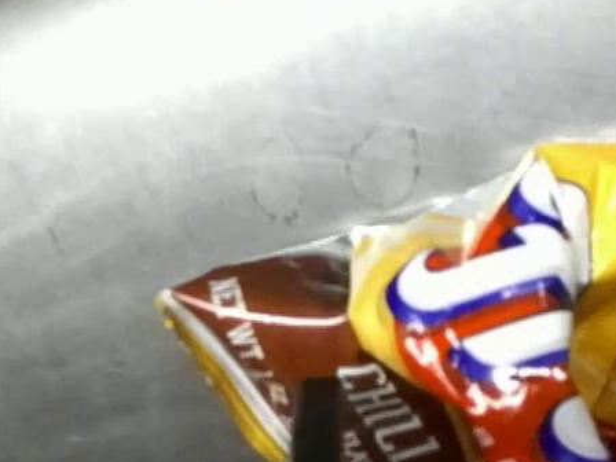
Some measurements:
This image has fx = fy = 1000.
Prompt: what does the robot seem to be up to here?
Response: probably picking up a snack bag

Prompt: Which is further off, the packet at column 516, row 382 or the surface at column 35, row 85?
Response: the surface at column 35, row 85

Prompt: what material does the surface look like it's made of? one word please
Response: metal

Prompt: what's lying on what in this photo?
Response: a crumpled yellow, red and brown bag is lying on a shiny grey surface.

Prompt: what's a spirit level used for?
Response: checking if something is level

